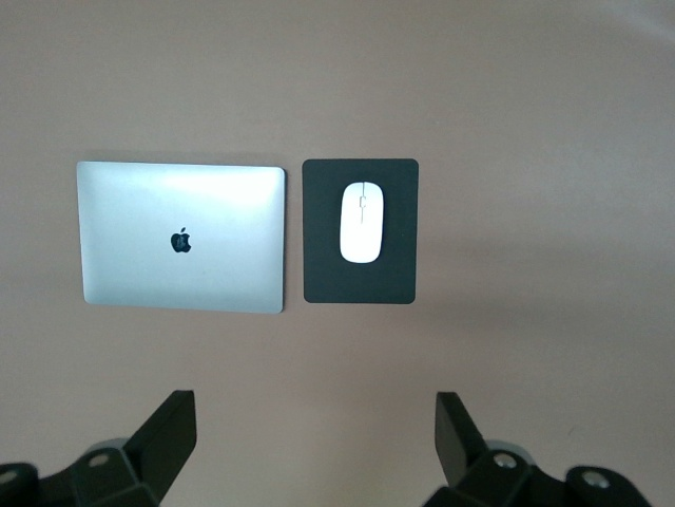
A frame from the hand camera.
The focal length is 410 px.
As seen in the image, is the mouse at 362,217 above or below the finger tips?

above

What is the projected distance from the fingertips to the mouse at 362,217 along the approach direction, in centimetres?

about 41.3 centimetres

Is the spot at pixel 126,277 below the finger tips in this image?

no

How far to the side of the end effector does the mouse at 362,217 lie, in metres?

right by 0.039 metres

